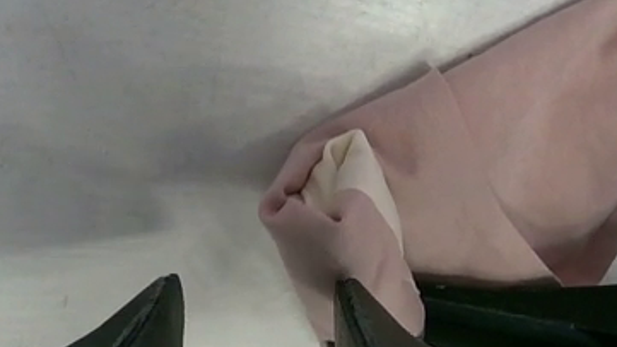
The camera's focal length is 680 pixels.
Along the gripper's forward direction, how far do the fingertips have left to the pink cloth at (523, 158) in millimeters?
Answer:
55
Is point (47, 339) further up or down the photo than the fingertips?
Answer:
down
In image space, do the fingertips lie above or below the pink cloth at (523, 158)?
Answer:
below
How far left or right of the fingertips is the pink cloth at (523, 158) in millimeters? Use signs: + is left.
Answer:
-74
